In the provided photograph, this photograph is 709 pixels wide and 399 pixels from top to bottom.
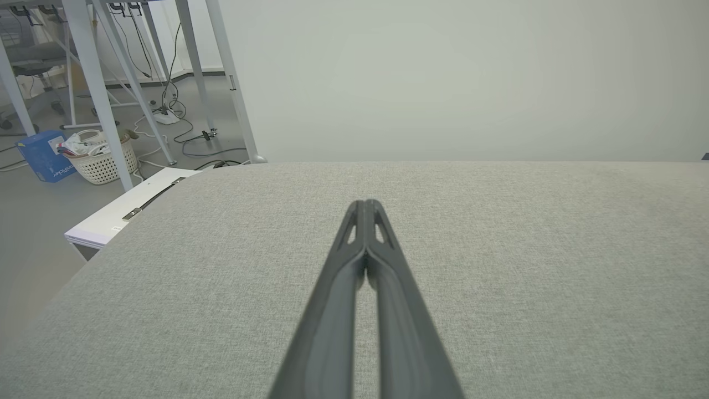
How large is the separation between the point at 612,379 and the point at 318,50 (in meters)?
0.640

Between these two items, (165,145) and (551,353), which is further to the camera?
(165,145)

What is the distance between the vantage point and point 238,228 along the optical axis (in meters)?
0.327

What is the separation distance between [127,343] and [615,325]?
15.96 inches

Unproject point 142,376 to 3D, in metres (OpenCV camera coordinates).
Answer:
(-0.163, 0.144, 0.199)

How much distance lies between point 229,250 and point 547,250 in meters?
0.337

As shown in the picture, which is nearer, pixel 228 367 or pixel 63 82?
pixel 228 367

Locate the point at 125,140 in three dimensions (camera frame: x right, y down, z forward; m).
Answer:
(-1.013, -0.222, 1.165)

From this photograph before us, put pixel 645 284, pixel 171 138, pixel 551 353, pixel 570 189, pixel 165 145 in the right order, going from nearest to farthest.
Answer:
1. pixel 551 353
2. pixel 645 284
3. pixel 570 189
4. pixel 165 145
5. pixel 171 138

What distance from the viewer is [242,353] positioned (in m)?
0.210

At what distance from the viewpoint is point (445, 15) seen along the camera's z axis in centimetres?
50.6

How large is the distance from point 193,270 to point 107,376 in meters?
0.104

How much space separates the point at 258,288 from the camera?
0.255 meters

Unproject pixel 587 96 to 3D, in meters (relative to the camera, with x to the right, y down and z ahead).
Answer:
(0.499, -0.200, 0.556)

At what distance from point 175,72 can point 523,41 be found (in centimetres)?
275.3

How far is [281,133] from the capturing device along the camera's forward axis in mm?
706

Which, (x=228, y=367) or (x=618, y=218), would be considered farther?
(x=618, y=218)

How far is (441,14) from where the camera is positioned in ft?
1.658

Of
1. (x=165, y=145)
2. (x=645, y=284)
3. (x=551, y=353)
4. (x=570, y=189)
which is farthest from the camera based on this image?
(x=165, y=145)

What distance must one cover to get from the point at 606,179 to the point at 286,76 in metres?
0.625

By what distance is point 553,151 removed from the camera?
638mm

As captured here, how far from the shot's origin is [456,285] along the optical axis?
24.5 centimetres

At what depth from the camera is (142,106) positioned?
1.139 metres
